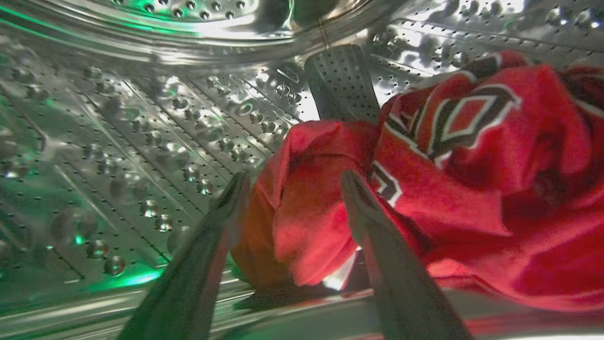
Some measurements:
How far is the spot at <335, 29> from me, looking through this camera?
0.286 metres
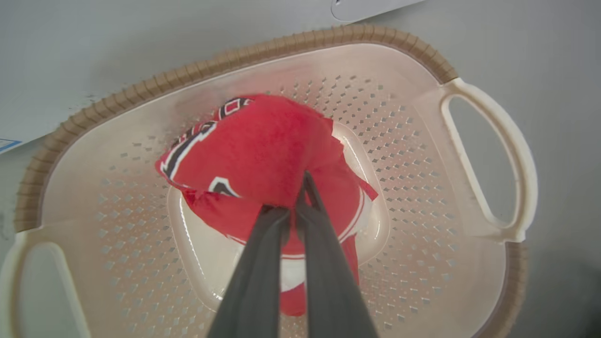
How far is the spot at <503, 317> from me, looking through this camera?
0.146 metres
